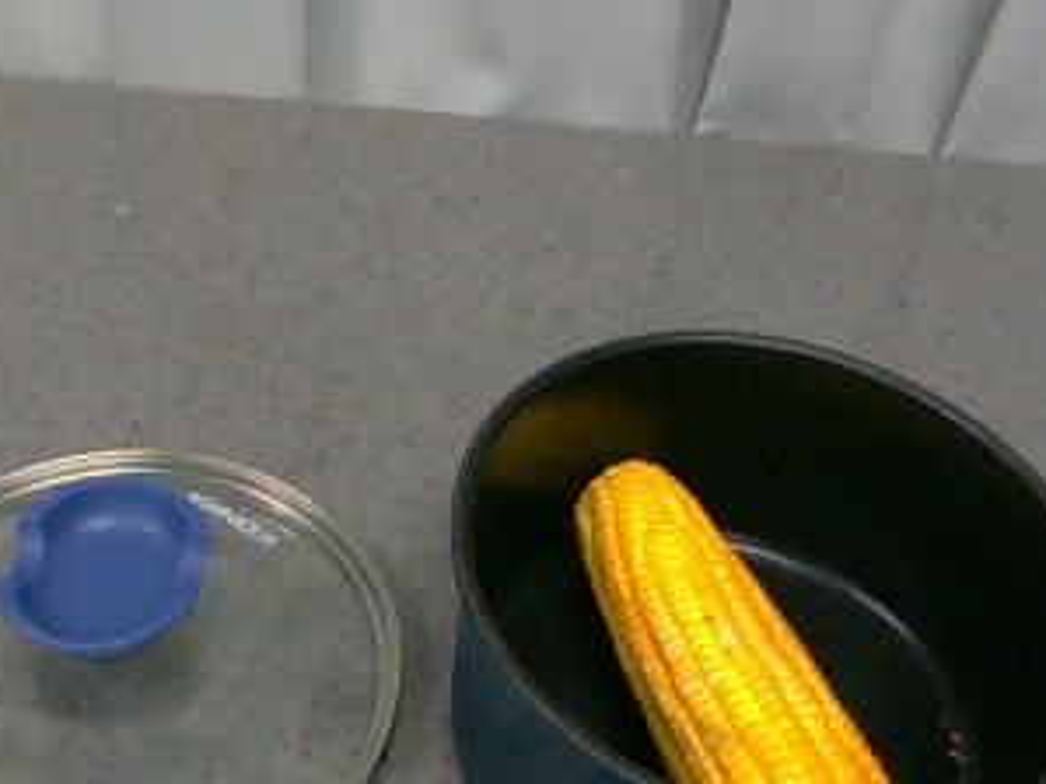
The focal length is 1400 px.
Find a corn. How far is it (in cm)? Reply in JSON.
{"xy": [753, 729], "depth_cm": 34.0}
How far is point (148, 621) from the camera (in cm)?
37.4
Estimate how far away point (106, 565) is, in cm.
39.6
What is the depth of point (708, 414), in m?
0.437
